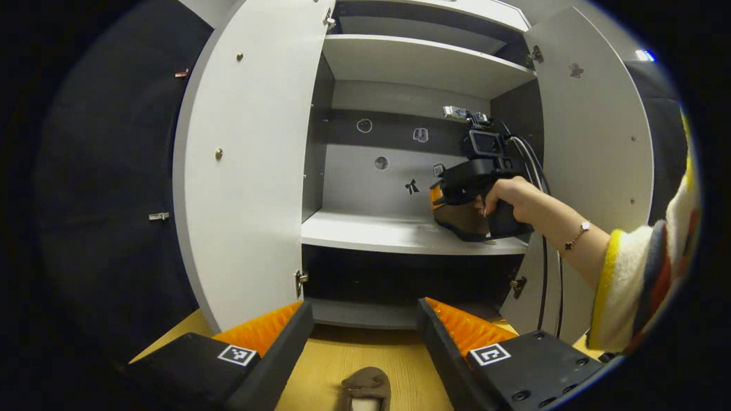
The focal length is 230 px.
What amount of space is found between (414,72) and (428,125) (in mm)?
182

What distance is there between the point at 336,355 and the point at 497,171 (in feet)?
1.748

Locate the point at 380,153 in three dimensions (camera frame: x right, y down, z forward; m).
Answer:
(0.044, -0.169, 0.619)

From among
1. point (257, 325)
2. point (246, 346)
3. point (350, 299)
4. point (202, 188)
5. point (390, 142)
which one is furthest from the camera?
point (390, 142)

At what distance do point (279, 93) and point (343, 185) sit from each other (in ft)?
1.401

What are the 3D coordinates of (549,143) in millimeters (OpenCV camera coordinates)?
(371, -138, 320)

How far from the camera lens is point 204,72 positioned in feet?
0.324

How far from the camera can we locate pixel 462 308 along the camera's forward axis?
0.444 meters

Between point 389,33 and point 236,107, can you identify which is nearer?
point 236,107

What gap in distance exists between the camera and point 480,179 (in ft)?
0.929

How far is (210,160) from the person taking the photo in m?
0.139

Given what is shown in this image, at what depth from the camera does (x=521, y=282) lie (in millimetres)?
358

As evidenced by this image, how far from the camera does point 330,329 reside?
0.503 metres

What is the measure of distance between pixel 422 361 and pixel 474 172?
0.482 meters

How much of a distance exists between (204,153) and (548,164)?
52.4 cm

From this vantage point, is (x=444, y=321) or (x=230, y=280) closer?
(x=444, y=321)

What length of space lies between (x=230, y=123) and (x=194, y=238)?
0.111 metres

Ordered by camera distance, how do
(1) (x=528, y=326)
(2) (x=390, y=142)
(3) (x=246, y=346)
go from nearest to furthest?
(3) (x=246, y=346)
(1) (x=528, y=326)
(2) (x=390, y=142)

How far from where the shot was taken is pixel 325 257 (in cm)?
69.1

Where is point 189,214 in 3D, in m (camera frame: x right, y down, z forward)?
(-0.124, 0.008, 0.122)

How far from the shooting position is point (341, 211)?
0.617 m

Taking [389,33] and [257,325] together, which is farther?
[389,33]

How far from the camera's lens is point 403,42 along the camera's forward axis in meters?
0.341
